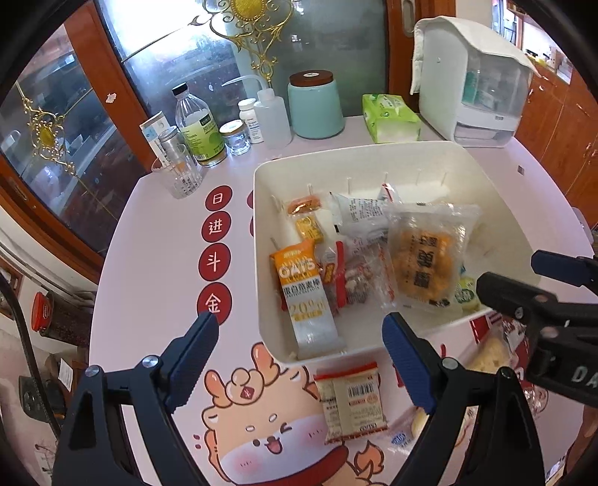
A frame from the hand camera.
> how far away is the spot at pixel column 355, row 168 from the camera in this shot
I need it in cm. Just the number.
30.6
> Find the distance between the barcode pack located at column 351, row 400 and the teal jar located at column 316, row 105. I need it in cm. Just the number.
46.9
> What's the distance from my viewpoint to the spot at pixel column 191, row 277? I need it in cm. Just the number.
32.2
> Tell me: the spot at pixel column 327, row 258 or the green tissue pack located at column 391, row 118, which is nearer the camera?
spot at pixel column 327, row 258
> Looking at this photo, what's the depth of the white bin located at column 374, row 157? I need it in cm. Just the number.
29.0
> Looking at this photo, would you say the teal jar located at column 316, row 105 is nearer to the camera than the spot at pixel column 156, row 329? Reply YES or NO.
NO
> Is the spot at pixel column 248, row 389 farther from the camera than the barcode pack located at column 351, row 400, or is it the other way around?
spot at pixel column 248, row 389
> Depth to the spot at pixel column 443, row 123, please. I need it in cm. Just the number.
35.9
